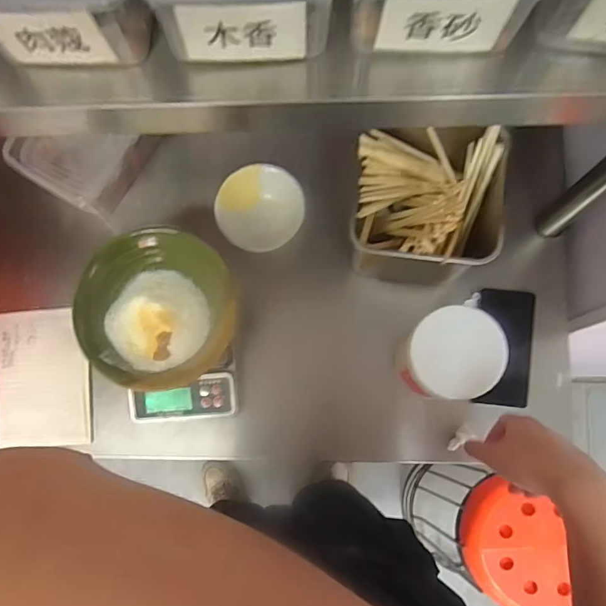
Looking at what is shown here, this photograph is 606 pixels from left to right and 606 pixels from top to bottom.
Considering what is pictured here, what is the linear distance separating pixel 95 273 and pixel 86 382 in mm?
180

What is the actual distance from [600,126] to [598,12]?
1.230 ft

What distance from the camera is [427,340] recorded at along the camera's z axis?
557mm

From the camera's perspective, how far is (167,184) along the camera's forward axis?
773 mm

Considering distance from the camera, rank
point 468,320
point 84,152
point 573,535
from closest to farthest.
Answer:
1. point 573,535
2. point 468,320
3. point 84,152

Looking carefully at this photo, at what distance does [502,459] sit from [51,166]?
2.384 feet

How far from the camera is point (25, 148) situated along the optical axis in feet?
2.31

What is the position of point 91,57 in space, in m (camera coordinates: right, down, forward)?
(-0.184, -0.204, 0.435)

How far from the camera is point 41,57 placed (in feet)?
1.44

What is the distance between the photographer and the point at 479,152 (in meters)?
0.63

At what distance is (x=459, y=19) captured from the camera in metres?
0.40

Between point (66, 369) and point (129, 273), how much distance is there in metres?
0.20

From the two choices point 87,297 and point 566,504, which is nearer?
point 566,504

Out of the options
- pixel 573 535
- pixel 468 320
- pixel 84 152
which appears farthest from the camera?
pixel 84 152

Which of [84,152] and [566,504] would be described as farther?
[84,152]

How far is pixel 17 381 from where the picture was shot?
0.68 metres

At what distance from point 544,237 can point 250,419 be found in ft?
3.02

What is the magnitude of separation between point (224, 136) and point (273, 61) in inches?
14.64

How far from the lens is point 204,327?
61.1 cm

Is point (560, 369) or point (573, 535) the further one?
point (560, 369)

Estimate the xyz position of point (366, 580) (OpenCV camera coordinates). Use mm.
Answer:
(86, 385, 592)

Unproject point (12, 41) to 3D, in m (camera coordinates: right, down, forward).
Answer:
(-0.244, -0.210, 0.421)

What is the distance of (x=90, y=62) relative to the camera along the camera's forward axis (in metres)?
0.44
